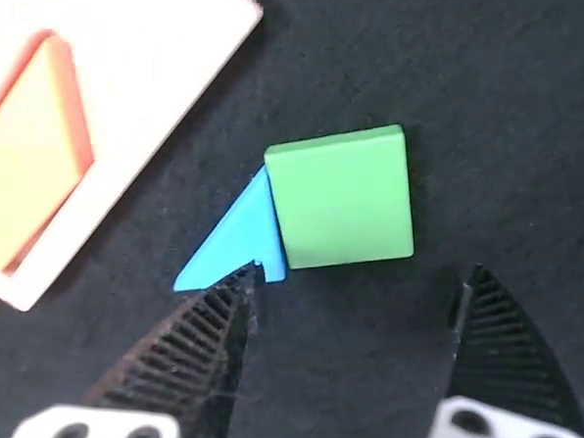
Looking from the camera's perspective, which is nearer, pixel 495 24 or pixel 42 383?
pixel 495 24

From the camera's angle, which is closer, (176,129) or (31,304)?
(176,129)

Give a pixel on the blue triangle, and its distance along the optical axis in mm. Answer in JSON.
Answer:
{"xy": [231, 243], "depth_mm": 132}

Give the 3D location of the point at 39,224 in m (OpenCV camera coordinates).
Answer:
(-0.076, 0.002, 0.135)

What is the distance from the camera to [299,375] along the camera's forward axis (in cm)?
16.3

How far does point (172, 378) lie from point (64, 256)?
0.237ft

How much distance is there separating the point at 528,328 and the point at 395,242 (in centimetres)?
4.0

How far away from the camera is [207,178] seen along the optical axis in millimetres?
127

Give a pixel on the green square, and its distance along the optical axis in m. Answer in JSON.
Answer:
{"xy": [341, 196], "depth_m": 0.121}

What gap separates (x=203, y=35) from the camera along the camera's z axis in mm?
109

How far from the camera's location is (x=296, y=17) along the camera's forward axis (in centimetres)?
10.6

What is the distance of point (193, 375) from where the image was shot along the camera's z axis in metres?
0.092

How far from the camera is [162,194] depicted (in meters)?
0.131

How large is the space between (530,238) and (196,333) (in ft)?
0.323

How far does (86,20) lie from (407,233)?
3.94 inches

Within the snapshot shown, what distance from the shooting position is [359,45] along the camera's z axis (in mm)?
108

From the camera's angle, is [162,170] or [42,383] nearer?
[162,170]

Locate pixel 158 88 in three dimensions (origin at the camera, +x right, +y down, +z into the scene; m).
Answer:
(-0.035, -0.034, 0.116)

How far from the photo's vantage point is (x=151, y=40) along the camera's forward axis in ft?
0.366
